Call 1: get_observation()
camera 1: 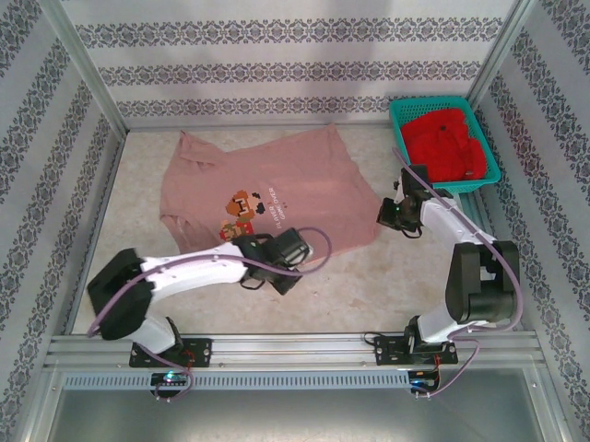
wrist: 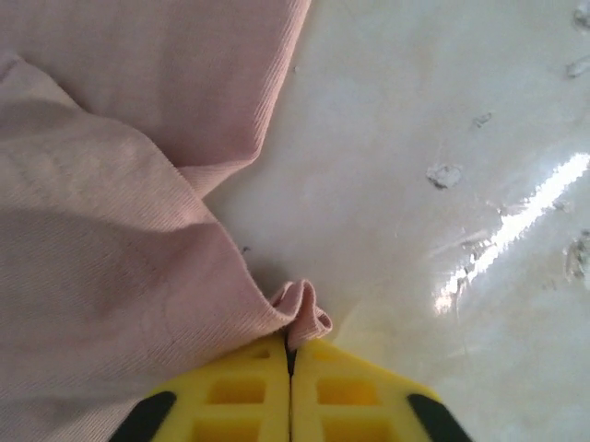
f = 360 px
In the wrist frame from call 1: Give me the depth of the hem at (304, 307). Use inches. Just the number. 3.5
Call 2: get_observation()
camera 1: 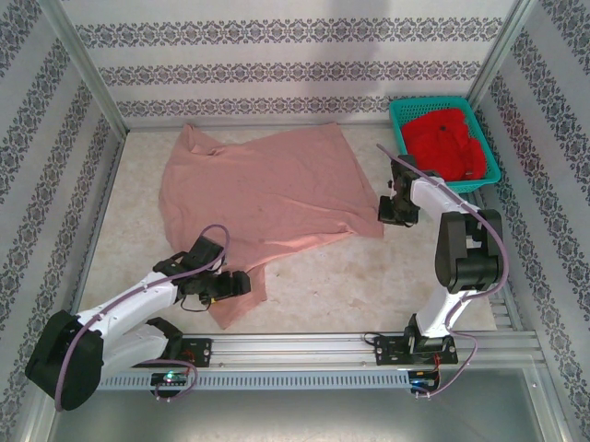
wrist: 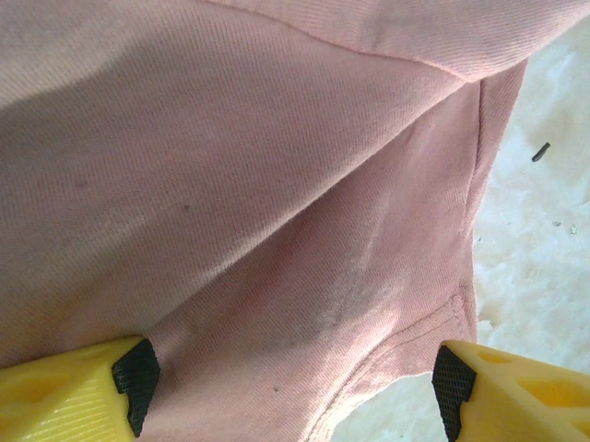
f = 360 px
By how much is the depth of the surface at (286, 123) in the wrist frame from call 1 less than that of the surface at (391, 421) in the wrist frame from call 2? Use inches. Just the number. 2.4
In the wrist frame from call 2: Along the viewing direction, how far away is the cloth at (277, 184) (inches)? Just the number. 3.5
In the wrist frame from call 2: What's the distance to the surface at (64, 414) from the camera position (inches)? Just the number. 2.4
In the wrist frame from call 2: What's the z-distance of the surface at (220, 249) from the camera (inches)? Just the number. 3.5
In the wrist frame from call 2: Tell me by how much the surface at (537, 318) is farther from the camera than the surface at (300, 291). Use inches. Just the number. 3.0
